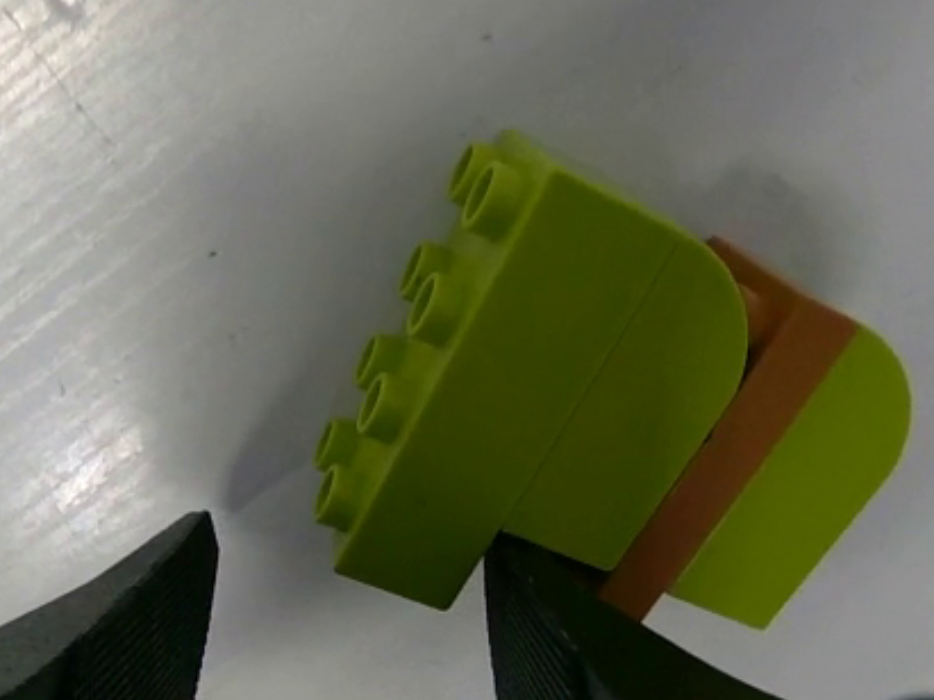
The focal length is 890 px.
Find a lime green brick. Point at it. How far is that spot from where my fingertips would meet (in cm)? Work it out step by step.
Where the fingertips would meet: pixel (345, 532), depth ≈ 14.9 cm
Lime green brick: pixel (523, 301), depth ≈ 10.9 cm
Forward = object depth - fingertip depth = 10.9 - 14.9 = -4.0 cm
Right of the fingertips ≈ 2.3 cm
Down from the fingertips ≈ -3.3 cm
Straight-line distance = sqrt(forward^2 + right^2 + down^2) = sqrt((-4.0)^2 + 2.3^2 + (-3.3)^2) = 5.7 cm
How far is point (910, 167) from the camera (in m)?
0.135
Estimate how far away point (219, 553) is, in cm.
15.9
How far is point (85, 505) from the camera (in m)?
0.155
